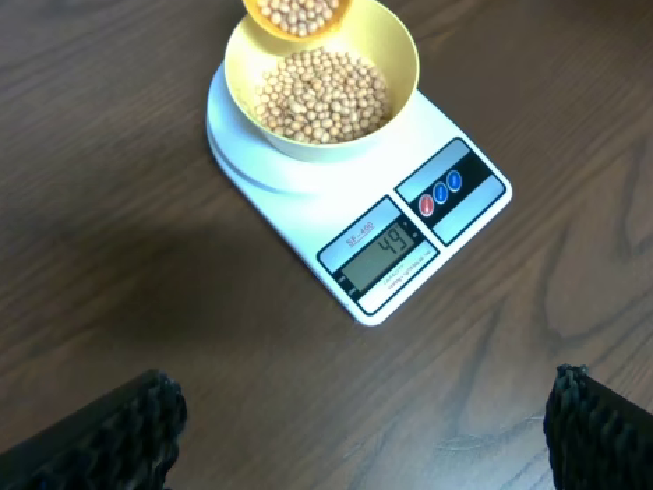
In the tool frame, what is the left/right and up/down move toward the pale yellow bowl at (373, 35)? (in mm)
The gripper should go 2 mm right and 60 mm up.
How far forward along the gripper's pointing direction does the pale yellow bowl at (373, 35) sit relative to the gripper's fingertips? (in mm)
About 273 mm, forward only.
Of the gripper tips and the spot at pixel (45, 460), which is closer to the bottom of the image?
The spot at pixel (45, 460) is nearer the bottom of the image than the gripper tips.
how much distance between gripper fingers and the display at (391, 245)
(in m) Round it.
My estimate: 0.22 m.
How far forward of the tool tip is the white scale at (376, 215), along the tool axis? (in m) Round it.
About 0.22 m along the axis.
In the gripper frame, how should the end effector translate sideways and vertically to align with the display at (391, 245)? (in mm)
Aligning the claw with the display at (391, 245) in the gripper's own frame takes 15 mm right and 70 mm down.
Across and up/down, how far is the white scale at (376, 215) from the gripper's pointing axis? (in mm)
The in-plane displacement from the gripper axis to the white scale at (376, 215) amounts to 5 mm right and 53 mm down.
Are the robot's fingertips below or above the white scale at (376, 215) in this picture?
The robot's fingertips appear below the white scale at (376, 215) in the picture.
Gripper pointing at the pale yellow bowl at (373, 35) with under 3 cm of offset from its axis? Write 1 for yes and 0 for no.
0
